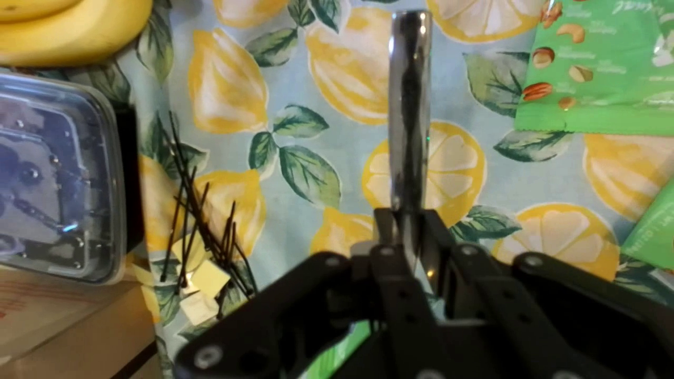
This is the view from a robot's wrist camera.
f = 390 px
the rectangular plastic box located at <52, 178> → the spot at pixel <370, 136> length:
21.6 cm.
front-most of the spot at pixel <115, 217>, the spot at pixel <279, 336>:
The spot at pixel <279, 336>.
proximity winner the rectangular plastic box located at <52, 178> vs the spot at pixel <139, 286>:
The rectangular plastic box located at <52, 178>.
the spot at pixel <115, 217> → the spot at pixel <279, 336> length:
22.7 cm.
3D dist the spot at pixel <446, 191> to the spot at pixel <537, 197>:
5.5 cm.
